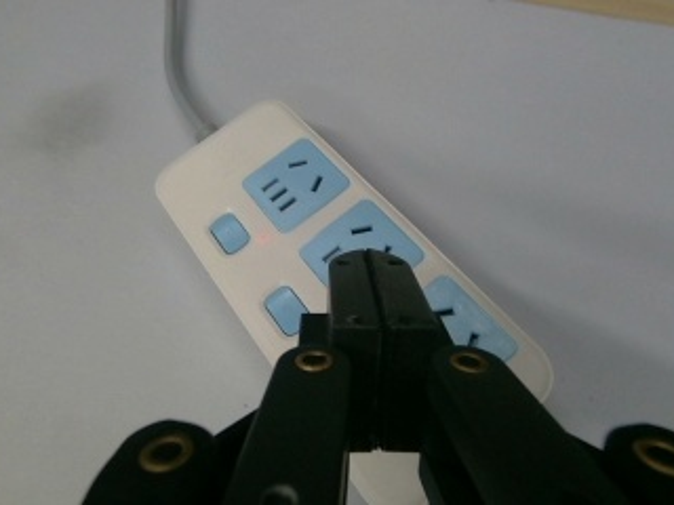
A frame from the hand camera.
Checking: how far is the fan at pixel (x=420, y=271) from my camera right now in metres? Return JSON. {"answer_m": null}
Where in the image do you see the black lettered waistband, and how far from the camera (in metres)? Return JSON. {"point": null, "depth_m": null}
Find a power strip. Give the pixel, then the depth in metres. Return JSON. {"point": [293, 226], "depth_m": 0.176}
